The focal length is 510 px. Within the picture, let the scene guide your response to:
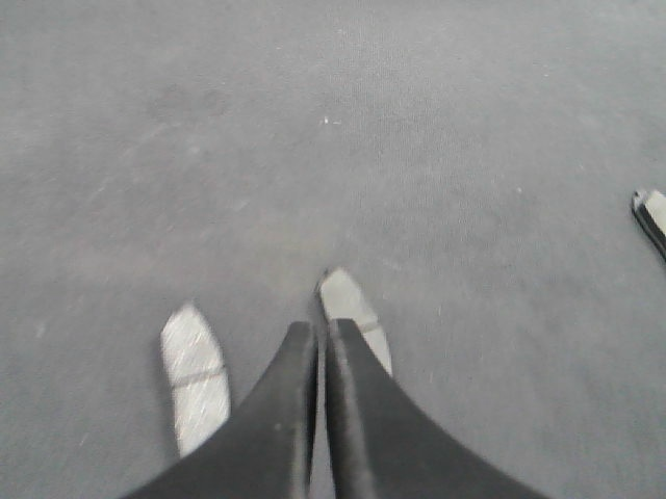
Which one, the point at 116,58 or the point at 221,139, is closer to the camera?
the point at 221,139

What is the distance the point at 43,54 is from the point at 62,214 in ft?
0.588

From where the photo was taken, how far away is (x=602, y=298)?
40.2 cm

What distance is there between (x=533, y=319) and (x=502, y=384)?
5.8 cm

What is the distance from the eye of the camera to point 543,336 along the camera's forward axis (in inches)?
14.97

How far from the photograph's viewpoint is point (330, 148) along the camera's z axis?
0.450 metres

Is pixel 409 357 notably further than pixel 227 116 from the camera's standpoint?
No

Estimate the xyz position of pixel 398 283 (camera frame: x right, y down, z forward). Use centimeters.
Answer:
(5.8, 4.2, 39.0)

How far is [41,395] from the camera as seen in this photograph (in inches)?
12.77

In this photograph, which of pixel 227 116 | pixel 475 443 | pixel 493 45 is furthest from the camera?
pixel 493 45

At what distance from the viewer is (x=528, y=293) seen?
397 millimetres

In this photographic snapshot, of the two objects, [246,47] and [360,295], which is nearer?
[360,295]

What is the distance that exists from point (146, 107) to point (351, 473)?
43.7cm

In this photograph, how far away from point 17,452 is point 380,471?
0.324 m

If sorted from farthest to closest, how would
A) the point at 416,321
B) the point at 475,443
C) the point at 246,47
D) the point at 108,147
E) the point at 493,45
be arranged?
the point at 493,45 → the point at 246,47 → the point at 108,147 → the point at 416,321 → the point at 475,443

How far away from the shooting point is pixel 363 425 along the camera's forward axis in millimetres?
78

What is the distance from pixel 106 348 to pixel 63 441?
5.9 cm

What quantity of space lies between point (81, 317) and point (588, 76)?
0.525 m

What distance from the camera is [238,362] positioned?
347 mm

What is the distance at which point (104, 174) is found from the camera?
1.350 feet

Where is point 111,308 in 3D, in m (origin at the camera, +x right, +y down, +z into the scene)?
(-0.145, 0.056, 0.357)

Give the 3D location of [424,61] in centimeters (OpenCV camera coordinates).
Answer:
(10.4, -16.8, 52.1)

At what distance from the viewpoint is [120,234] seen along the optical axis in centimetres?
38.6
